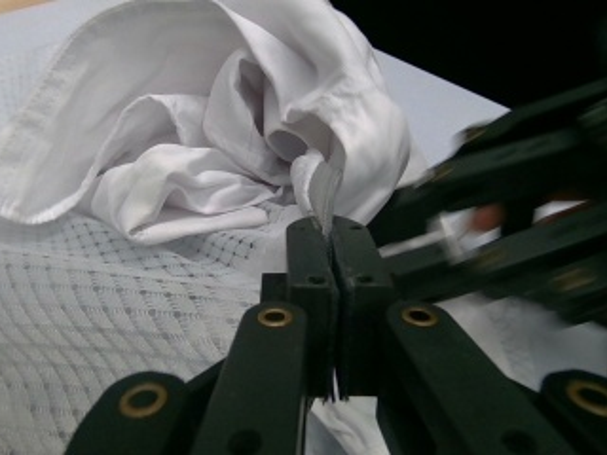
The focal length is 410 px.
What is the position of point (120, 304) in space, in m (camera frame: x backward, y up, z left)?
(-0.166, -0.032, 0.076)

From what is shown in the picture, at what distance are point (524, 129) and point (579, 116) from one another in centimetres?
1.8

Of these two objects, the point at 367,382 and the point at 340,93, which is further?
the point at 340,93

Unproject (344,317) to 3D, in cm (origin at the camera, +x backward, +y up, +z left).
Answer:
(-8.0, -1.7, -0.8)

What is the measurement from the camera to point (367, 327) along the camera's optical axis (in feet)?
0.254

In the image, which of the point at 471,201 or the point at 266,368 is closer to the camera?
the point at 266,368

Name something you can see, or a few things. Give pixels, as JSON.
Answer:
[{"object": "white cloth", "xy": [211, 143]}]

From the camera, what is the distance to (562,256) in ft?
0.425

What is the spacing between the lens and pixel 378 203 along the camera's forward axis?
15.4 centimetres

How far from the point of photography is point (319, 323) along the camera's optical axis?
0.079m

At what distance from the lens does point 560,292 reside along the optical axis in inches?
4.92

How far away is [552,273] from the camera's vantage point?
131 millimetres

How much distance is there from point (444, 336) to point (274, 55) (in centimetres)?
12.2

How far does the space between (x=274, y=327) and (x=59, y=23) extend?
379 millimetres

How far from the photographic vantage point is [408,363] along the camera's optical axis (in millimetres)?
62

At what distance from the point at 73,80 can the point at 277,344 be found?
0.168 metres

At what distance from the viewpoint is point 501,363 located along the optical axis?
0.706ft
